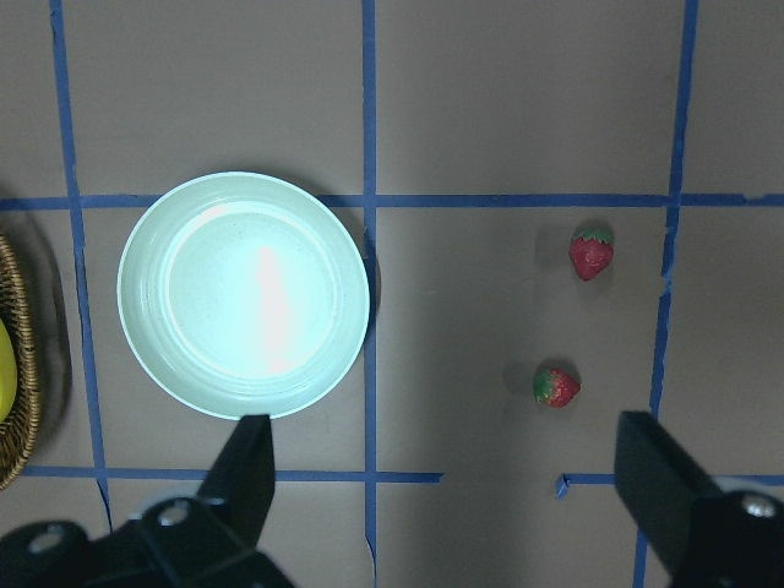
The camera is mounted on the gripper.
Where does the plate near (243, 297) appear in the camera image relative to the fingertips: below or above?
above

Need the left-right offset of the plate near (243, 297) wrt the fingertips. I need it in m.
left: 0.147

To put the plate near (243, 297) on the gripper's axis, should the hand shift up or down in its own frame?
down

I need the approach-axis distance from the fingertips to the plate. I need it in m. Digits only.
0.303

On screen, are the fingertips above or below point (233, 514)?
above

